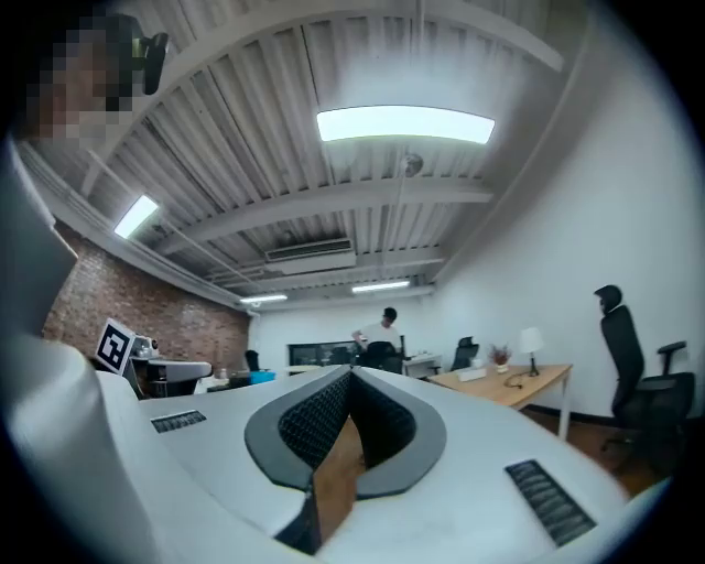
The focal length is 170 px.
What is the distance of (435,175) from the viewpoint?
3.41 meters

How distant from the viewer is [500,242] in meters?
3.84
